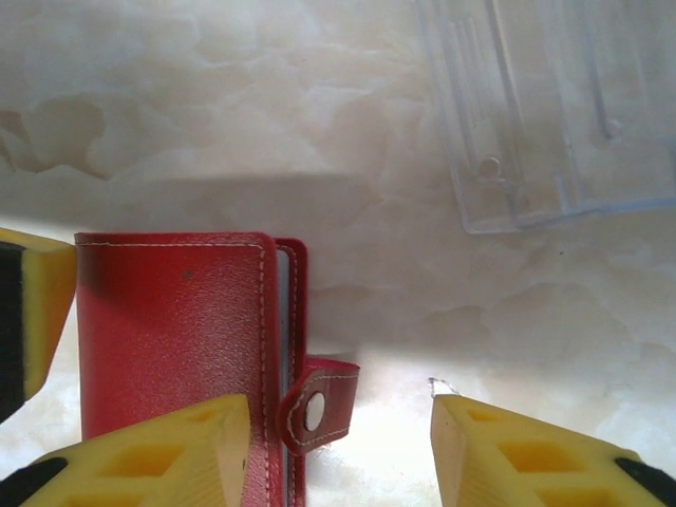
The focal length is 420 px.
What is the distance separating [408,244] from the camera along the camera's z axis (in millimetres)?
136

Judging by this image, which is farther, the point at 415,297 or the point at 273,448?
the point at 415,297

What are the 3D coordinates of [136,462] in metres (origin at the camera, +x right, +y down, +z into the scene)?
(-0.035, 0.035, 0.071)

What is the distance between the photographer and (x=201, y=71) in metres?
0.138

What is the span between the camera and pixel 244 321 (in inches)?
4.21

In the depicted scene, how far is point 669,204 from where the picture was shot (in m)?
0.129

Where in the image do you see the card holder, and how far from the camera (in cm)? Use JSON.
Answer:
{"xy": [173, 329], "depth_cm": 11.3}

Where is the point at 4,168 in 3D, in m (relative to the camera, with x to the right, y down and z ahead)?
(-0.118, -0.032, 0.146)

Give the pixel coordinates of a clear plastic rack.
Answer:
[549,116]

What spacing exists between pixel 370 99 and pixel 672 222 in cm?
10.3

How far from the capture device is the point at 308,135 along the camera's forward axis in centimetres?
13.6

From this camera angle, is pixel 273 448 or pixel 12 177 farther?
pixel 12 177

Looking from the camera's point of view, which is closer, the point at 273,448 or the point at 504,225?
the point at 273,448

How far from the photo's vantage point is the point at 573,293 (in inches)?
5.25

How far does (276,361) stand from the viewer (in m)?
0.109

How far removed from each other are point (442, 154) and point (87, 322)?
4.80 inches

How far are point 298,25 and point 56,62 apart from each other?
0.085m

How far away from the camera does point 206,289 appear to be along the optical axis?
4.29 inches
